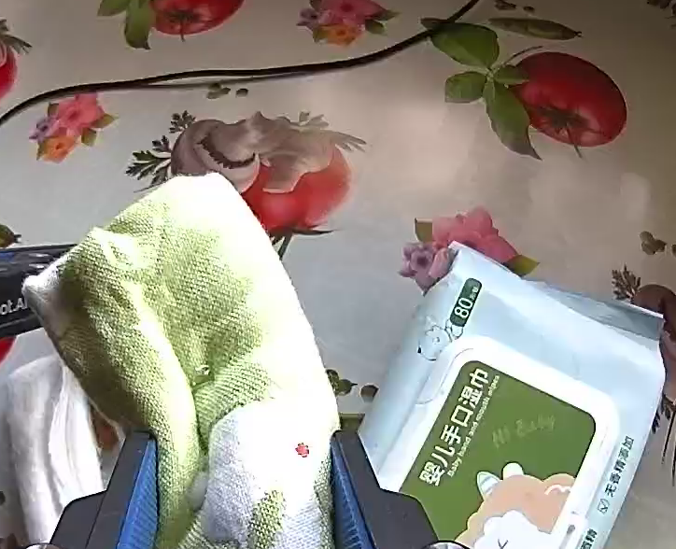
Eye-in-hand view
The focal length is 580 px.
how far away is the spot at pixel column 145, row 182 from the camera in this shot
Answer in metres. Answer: Somewhere near 0.297 m.
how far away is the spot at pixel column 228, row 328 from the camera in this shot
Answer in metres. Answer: Somewhere near 0.122 m.
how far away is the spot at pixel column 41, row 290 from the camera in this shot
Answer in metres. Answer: Somewhere near 0.130 m.
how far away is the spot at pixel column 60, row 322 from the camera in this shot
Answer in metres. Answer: Somewhere near 0.124 m.
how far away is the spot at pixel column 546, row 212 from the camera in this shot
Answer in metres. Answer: Somewhere near 0.266 m.
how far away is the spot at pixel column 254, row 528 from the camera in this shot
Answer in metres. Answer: Somewhere near 0.100 m.
